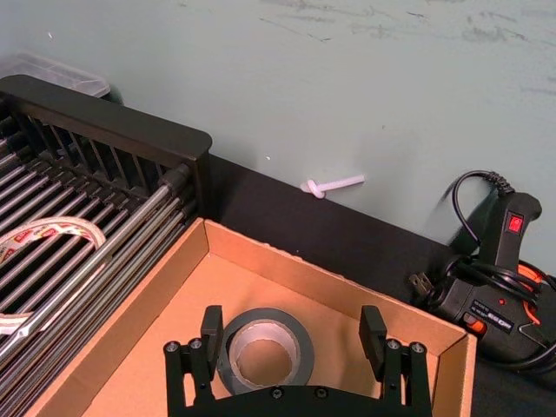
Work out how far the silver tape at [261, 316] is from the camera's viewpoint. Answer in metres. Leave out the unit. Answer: 0.225
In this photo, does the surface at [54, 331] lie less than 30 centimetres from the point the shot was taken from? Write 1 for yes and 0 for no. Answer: 1
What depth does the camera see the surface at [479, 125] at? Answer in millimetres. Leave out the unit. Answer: 232
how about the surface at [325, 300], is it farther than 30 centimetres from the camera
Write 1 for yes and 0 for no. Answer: 0
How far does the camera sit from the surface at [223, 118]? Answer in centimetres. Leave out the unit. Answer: 34.4
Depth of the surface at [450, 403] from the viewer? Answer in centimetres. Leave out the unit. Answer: 18.7
